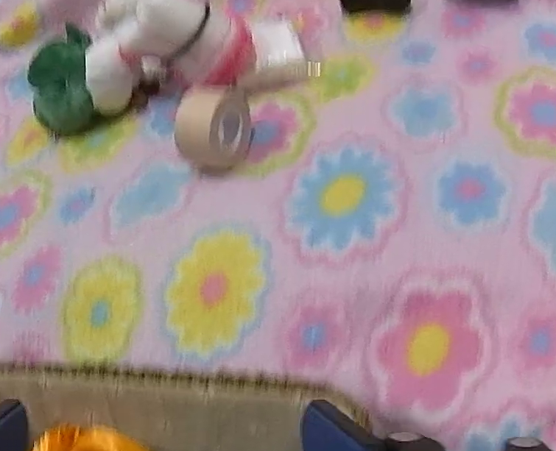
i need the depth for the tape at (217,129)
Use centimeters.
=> 31.2
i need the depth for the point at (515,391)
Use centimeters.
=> 21.8
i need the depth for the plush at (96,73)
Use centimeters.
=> 36.7
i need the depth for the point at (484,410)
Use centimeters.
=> 21.8
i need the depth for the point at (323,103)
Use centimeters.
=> 35.3
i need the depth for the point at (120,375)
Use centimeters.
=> 26.8
